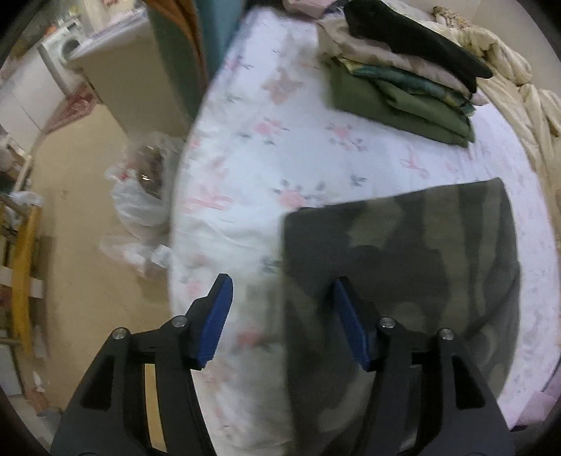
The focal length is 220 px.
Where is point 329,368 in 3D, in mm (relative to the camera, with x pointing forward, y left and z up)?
(129, -35, -103)

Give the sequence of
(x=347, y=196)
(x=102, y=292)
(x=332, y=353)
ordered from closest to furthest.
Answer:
(x=332, y=353)
(x=347, y=196)
(x=102, y=292)

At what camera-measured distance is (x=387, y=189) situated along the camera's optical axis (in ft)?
0.71

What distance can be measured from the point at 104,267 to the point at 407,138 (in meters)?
0.93

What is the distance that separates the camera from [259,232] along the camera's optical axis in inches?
7.16

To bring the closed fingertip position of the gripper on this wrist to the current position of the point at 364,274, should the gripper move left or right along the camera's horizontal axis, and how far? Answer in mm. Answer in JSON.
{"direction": "right", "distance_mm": 59}

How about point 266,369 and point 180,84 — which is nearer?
point 266,369

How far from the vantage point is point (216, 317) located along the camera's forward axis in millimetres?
92

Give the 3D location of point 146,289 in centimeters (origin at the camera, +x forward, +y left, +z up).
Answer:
(57.2, 43.0, -20.5)

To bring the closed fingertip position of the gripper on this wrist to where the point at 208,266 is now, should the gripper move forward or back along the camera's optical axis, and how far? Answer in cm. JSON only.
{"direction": "forward", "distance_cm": 4.2}

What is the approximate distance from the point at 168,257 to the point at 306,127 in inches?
19.36

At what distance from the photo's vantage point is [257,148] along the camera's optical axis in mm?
214

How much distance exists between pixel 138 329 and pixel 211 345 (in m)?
0.69

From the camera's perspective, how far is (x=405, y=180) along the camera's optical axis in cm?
22.4

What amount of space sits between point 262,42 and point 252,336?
407 millimetres

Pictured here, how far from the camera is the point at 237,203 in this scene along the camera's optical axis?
7.47 inches

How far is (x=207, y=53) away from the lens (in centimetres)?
18.3

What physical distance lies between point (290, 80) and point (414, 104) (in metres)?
0.17

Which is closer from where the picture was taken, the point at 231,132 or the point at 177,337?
the point at 177,337

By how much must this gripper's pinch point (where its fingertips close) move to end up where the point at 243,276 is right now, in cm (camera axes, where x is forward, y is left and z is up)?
(3.7, 3.0, -0.6)

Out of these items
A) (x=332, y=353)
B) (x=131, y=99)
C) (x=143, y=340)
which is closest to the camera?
(x=143, y=340)

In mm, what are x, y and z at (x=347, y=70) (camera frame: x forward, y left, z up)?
(227, -89, 209)

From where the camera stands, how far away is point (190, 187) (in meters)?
0.20

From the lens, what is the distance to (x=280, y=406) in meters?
0.12

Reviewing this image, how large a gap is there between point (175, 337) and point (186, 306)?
114mm

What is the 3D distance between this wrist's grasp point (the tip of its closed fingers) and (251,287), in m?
0.04

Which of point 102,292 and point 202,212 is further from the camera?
point 102,292
